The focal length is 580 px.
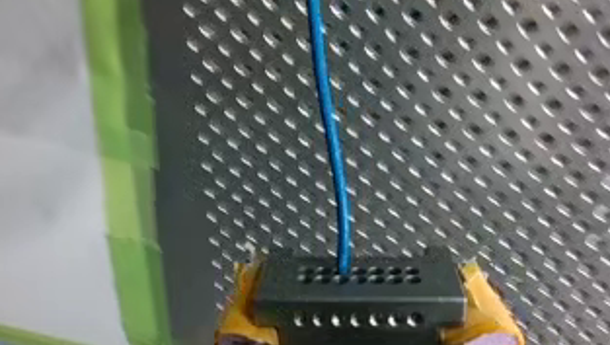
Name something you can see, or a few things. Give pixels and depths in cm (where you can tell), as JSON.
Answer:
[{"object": "connector", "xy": [359, 289], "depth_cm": 11.5}, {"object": "cable", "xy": [328, 117]}, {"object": "white sheet", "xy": [12, 147], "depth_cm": 45.3}, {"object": "table", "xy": [566, 147], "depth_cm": 32.3}]

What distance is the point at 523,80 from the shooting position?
31.4 centimetres

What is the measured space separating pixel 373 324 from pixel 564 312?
0.306 metres

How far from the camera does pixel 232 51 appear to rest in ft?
1.179

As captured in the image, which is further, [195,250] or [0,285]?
[0,285]

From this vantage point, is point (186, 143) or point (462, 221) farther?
point (186, 143)

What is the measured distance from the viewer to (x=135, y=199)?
43.5cm

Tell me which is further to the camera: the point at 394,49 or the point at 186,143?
the point at 186,143

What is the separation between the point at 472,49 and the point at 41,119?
11.79 inches

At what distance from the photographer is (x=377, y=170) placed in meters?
0.365

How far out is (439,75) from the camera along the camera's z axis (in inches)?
12.88

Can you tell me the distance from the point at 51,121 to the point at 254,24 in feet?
0.579

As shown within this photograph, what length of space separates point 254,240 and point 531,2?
237 millimetres

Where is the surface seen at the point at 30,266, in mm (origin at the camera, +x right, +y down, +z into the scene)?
(-229, 79, 508)

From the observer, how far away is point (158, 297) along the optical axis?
47.4cm

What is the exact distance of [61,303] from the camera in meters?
0.519

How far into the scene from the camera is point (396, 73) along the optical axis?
337 millimetres

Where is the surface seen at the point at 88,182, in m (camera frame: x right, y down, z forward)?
(-0.157, 0.008, 0.443)
